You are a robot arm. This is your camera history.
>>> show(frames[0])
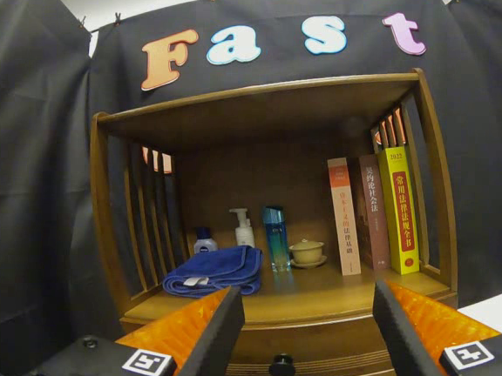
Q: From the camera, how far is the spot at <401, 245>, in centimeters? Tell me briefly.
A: From the lens, the spot at <401, 245> is about 46.4cm away.
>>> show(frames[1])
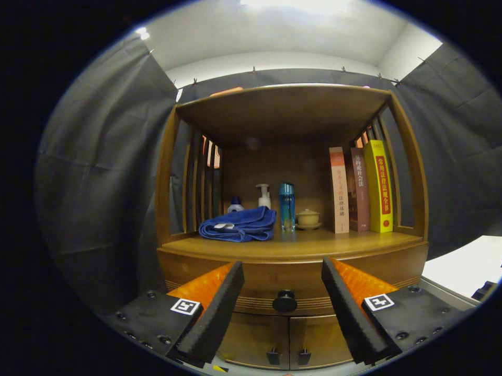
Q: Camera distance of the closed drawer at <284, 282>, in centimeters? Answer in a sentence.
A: The z-distance from the camera to the closed drawer at <284, 282> is 23.7cm.
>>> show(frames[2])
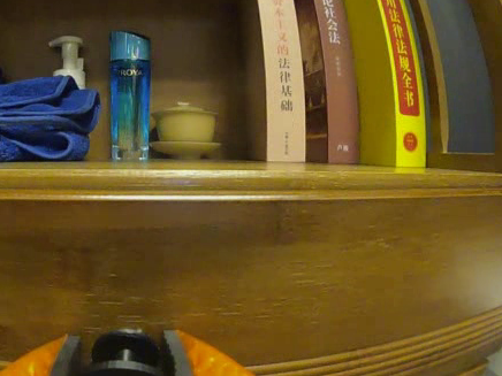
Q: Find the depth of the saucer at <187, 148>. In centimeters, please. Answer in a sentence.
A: Along the camera's viewing axis, the saucer at <187, 148> is 43.9cm out.
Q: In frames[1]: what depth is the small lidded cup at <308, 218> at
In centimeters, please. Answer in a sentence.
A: The distance from the camera to the small lidded cup at <308, 218> is 51.5cm.
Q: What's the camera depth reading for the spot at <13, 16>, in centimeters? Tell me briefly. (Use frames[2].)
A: The camera is separated from the spot at <13, 16> by 42.2cm.
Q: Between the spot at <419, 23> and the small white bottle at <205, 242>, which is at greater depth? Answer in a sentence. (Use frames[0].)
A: Checking the spot at <419, 23> against the small white bottle at <205, 242>, the farther from the camera turns out to be the spot at <419, 23>.
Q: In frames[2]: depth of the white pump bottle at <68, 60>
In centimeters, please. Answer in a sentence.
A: The white pump bottle at <68, 60> lies at roughly 43.0cm from the camera.
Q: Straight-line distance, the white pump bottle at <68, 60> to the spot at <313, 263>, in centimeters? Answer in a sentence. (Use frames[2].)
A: The Euclidean distance from the white pump bottle at <68, 60> to the spot at <313, 263> measures 44.0cm.
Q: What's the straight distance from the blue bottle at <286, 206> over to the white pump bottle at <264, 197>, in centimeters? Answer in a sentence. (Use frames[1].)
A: The 3D distance between the blue bottle at <286, 206> and the white pump bottle at <264, 197> comes to 9.0cm.
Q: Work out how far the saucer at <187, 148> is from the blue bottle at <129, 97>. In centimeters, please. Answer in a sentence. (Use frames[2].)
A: The saucer at <187, 148> and the blue bottle at <129, 97> sit about 10.5cm from each other.
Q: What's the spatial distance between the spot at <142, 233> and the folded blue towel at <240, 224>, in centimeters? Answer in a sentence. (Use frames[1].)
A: A string stretched from the spot at <142, 233> to the folded blue towel at <240, 224> would measure 76.5cm.
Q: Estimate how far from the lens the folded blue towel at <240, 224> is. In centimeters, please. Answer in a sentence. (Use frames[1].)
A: The image puts the folded blue towel at <240, 224> at a depth of 41.1cm.
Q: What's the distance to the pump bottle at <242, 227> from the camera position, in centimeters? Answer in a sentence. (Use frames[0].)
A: Seen from the camera, the pump bottle at <242, 227> lies at a depth of 72.5cm.
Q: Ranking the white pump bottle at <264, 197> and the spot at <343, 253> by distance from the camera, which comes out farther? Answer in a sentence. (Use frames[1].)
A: Looking at the white pump bottle at <264, 197> and the spot at <343, 253>, the one further back is the white pump bottle at <264, 197>.
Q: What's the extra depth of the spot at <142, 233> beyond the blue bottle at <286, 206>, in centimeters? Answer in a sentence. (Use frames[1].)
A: Taking the blue bottle at <286, 206> as the reference, the spot at <142, 233> is farther away by 25.4cm.
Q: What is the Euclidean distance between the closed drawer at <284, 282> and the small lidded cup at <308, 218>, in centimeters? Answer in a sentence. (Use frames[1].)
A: As the crow flies, the closed drawer at <284, 282> to the small lidded cup at <308, 218> is 31.4cm.
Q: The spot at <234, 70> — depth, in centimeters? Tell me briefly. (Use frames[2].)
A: From the lens, the spot at <234, 70> is about 53.0cm away.
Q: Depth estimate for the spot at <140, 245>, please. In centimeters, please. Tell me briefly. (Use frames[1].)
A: The depth of the spot at <140, 245> is 77.2cm.
